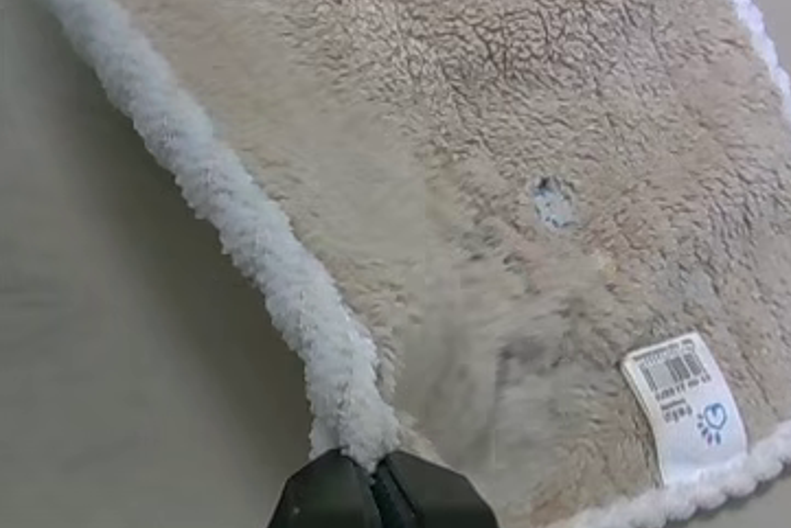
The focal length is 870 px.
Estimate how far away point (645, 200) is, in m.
0.176
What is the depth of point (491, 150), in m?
0.160
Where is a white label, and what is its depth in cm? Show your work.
Pixel: (684, 406)
Endpoints: (663, 342), (709, 472)
Size in pixels = √((709 − 663)² + (472 − 342)²) = 138 px
True size ≈ 2.8 cm
Depth = focal length × true size ÷ size in pixels = 870 × 2.8 ÷ 138 = 17.7 cm
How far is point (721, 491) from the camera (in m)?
0.173
